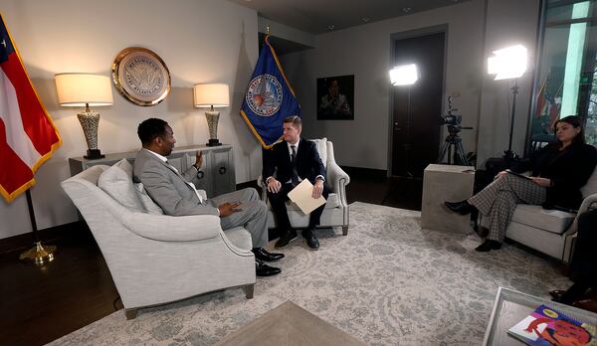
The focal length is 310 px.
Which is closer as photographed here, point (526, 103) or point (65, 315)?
point (65, 315)

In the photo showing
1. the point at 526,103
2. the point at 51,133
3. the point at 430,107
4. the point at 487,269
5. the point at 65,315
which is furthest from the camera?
the point at 430,107

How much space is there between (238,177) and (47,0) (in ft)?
9.15

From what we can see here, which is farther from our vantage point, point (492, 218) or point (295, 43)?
point (295, 43)

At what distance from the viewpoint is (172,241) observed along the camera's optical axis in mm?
1606

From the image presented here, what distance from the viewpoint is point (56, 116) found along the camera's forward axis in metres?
2.82

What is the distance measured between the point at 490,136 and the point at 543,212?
2391mm

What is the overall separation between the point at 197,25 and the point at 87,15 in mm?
1240

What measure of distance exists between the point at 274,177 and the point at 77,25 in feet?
7.57

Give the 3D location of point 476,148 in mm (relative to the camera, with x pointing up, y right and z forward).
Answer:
(354, 2580, 4551)

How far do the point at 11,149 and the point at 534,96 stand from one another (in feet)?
17.9

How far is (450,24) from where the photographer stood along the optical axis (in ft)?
14.9

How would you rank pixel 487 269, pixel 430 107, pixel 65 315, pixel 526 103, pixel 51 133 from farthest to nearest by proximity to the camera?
pixel 430 107 → pixel 526 103 → pixel 51 133 → pixel 487 269 → pixel 65 315

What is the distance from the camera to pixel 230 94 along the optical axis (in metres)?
4.38

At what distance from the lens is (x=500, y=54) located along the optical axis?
3287mm

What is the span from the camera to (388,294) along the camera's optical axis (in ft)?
6.27

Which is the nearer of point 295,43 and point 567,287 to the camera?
point 567,287

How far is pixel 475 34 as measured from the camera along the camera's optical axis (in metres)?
4.36

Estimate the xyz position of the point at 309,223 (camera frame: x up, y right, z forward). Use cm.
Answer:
(-43, 10, 271)

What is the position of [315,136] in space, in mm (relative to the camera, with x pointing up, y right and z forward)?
(729, 349, 6285)

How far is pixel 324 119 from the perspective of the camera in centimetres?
611

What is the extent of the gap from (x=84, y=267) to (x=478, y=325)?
2.67 metres

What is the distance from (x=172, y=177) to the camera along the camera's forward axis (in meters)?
1.79
